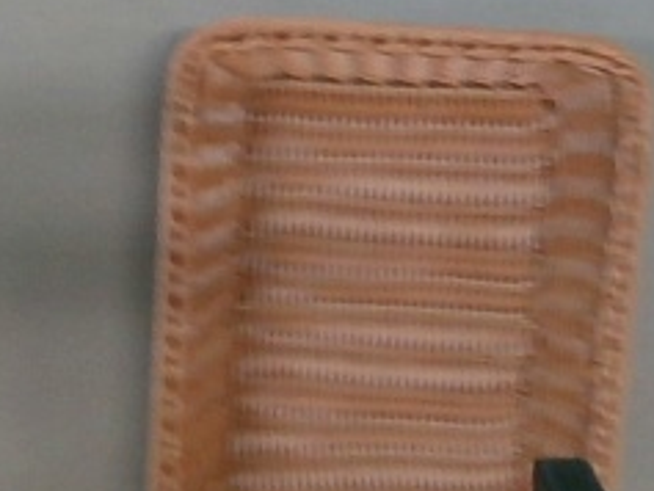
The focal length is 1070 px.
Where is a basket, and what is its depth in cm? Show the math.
Position in the image: (404, 205)
Edge pixels: (158, 327), (627, 353)
Span in the image = √((627 - 158)² + (353 - 327)²) = 470 px
True span ≈ 24.4 cm
Distance = focal length × true span / span in the image = 1070 × 24.4 / 470 = 55.5 cm
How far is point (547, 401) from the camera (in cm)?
59.7
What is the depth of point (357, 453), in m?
0.617
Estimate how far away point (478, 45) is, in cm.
54.7
